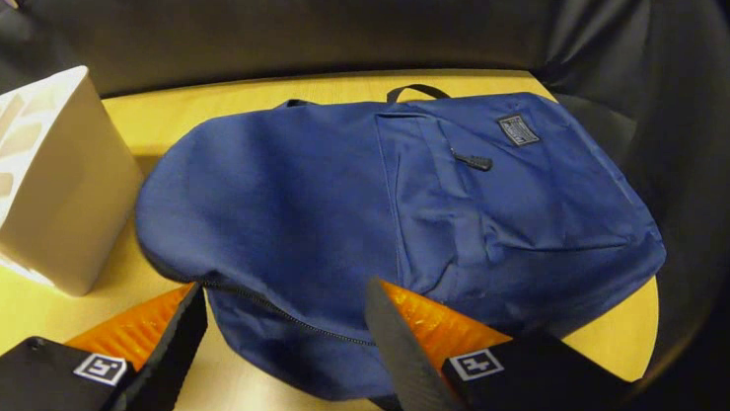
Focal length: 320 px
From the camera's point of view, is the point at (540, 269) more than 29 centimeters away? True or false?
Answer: false
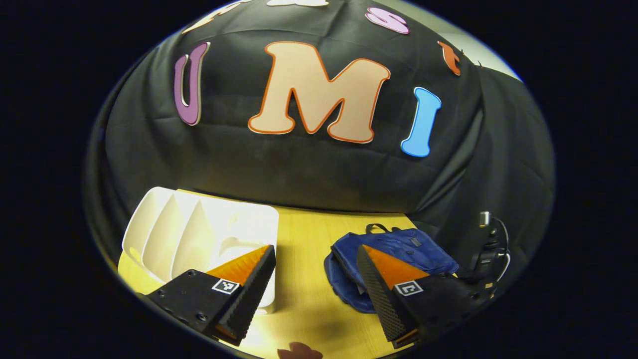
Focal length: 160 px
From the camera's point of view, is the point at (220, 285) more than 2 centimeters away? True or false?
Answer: true
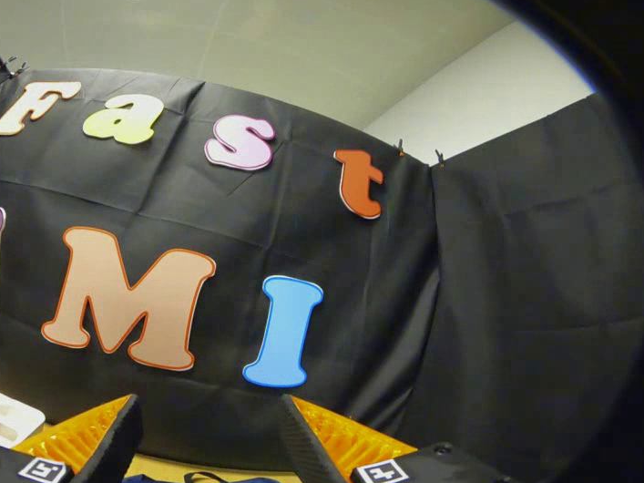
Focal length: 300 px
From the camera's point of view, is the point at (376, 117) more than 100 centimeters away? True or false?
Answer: true
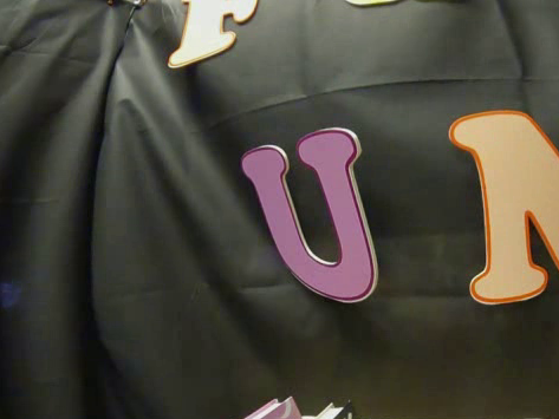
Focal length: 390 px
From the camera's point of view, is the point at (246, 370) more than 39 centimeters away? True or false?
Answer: true
